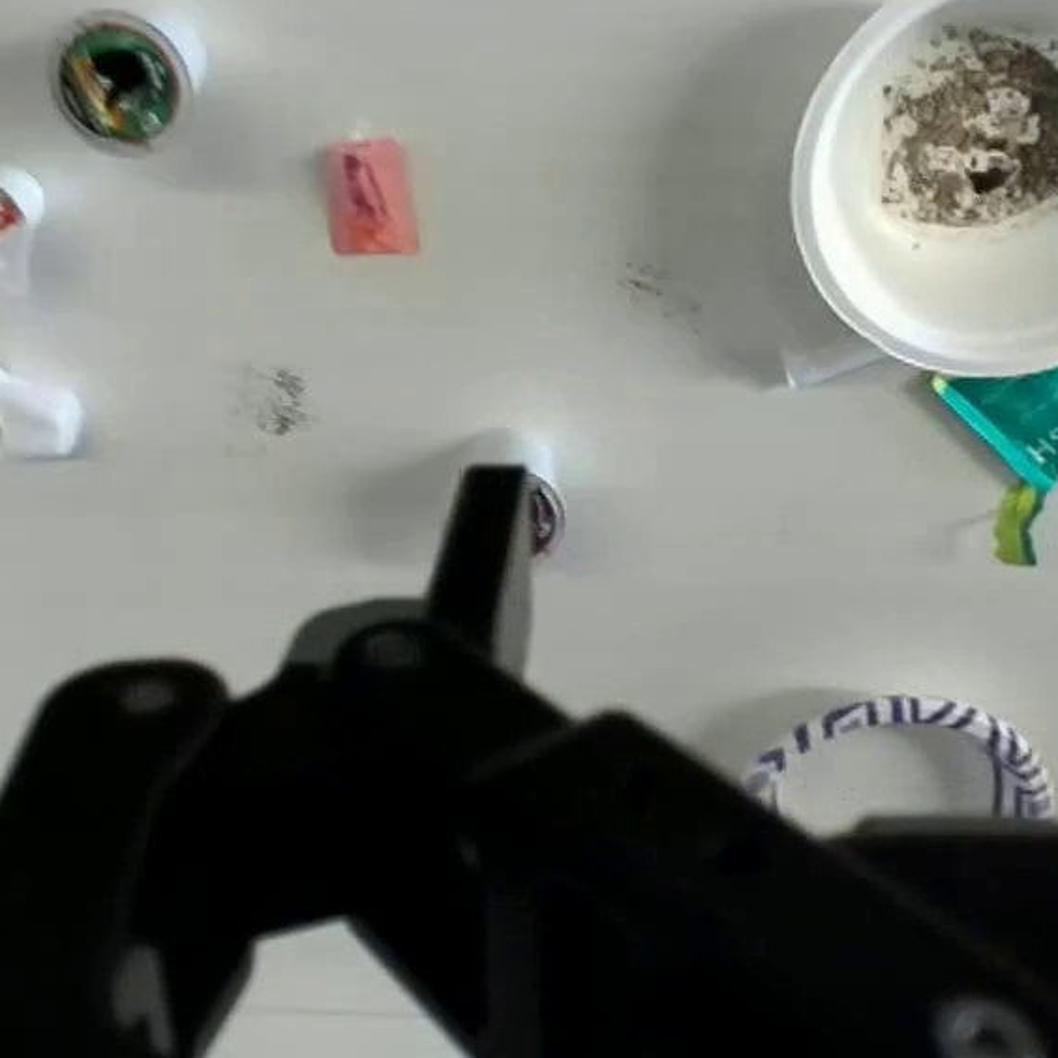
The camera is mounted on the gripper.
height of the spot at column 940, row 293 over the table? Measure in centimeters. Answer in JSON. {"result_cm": 2}
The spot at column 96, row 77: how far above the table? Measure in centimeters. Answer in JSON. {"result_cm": 4}
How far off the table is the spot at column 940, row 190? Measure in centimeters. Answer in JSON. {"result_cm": 0}
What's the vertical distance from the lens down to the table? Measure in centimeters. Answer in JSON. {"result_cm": 51}
